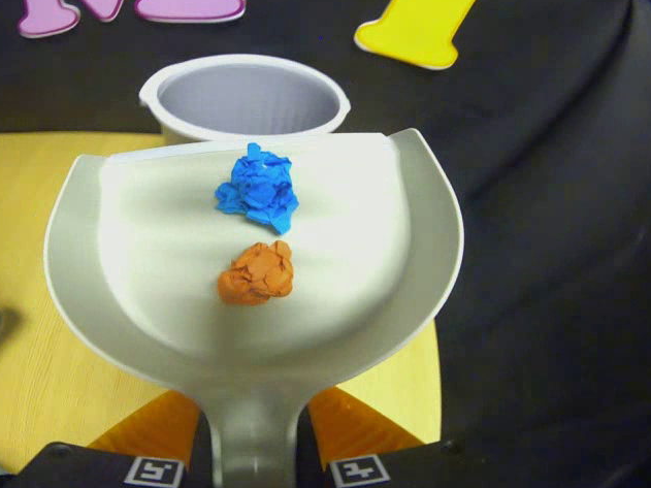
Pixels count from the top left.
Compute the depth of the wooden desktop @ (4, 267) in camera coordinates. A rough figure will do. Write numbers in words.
thirty-two centimetres
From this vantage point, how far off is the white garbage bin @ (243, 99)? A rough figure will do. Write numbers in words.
forty-four centimetres
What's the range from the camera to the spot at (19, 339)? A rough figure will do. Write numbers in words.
twenty-eight centimetres
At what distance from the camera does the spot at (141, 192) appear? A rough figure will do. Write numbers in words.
nineteen centimetres
